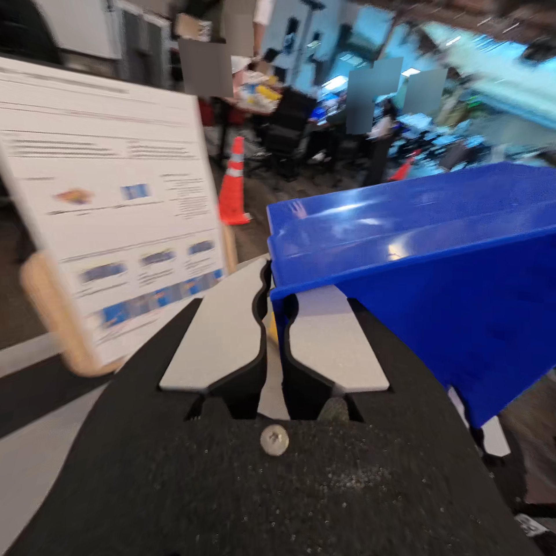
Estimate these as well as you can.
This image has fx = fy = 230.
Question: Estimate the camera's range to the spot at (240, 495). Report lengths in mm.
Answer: About 42 mm

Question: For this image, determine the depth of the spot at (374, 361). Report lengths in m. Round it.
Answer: About 0.07 m

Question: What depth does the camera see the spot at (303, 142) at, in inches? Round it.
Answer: About 177 in

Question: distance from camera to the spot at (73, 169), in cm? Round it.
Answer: About 33 cm

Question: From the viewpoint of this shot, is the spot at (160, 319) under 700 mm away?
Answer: Yep

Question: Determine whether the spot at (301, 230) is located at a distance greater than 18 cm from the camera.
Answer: Nope

